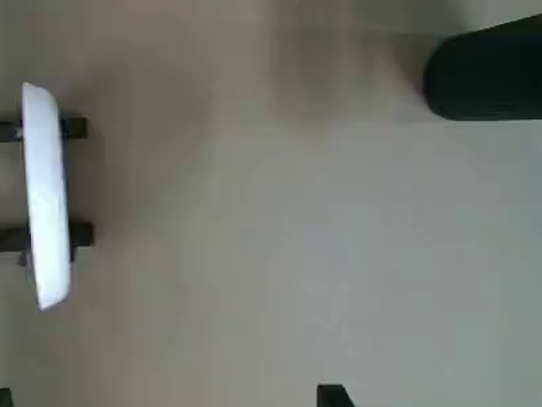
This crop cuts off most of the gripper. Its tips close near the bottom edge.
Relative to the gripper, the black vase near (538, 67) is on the right.
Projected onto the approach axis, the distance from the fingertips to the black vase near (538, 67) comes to 28.8 centimeters.
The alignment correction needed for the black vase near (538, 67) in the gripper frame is 28.7 centimeters right and 13.8 centimeters up.
